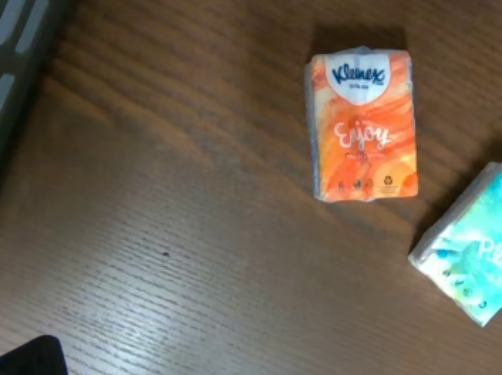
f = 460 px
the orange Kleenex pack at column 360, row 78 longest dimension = 3.0 inches
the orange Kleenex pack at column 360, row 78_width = 2.1 inches
